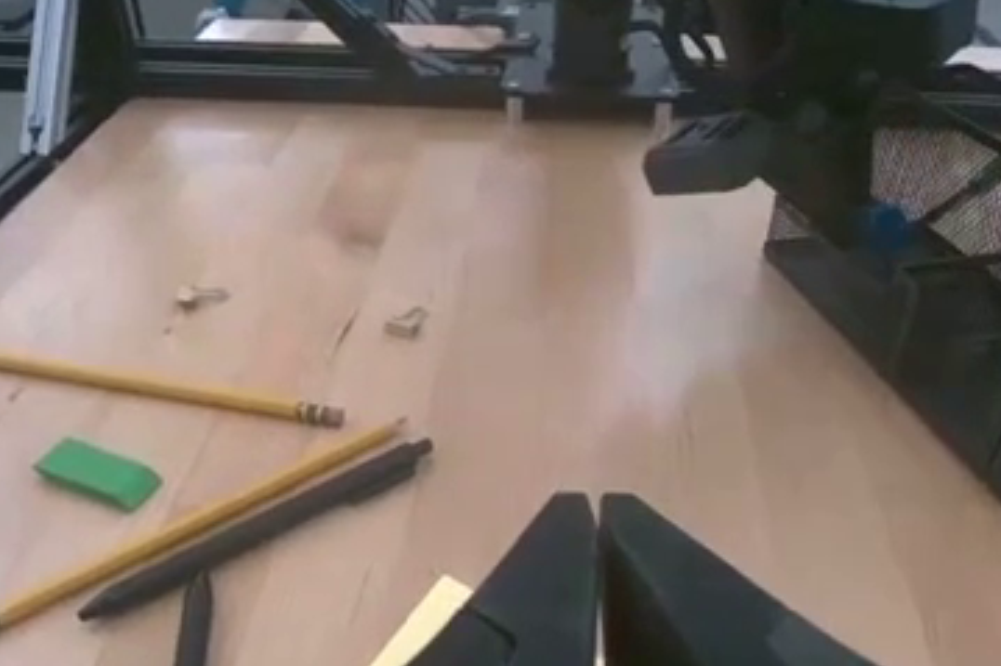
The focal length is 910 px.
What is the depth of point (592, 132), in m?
0.638
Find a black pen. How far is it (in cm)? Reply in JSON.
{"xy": [366, 480], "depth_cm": 36.0}
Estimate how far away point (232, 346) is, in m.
0.437
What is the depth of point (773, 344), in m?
0.445
